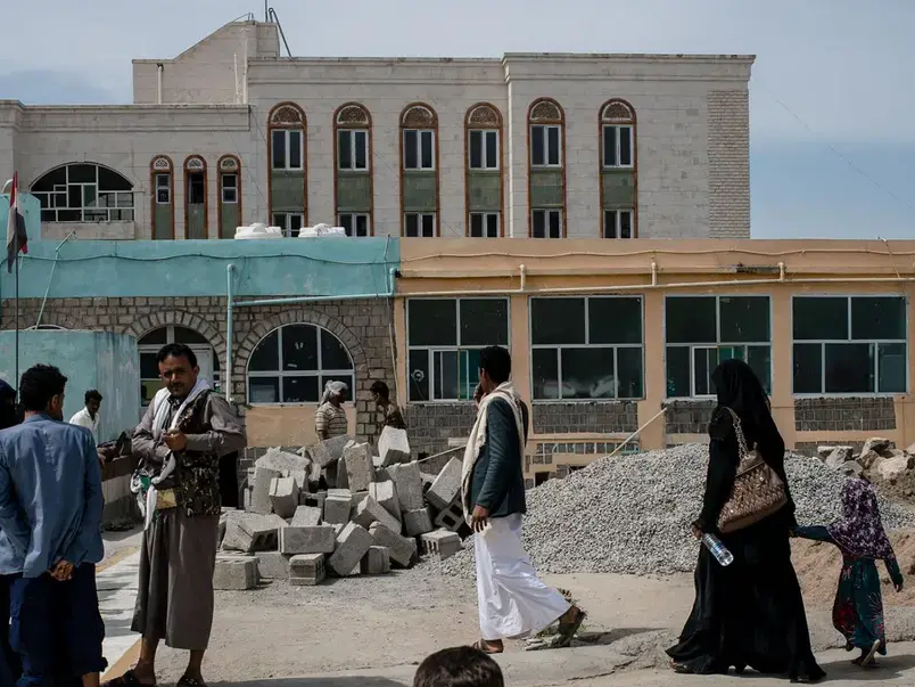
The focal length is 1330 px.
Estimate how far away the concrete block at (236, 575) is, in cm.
1104.7
